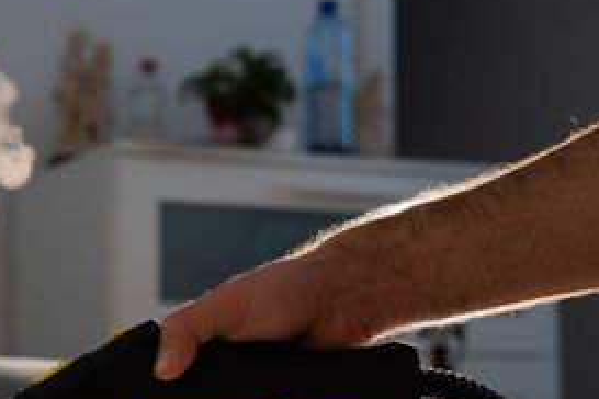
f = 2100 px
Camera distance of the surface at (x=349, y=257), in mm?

1124 mm

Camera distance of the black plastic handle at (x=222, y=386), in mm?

1011 mm

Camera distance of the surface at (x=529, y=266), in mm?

1090 mm

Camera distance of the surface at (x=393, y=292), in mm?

1125 mm

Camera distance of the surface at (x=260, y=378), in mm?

1015 mm

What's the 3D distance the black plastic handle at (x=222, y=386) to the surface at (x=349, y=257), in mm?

151 mm

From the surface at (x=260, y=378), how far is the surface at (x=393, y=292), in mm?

142 mm

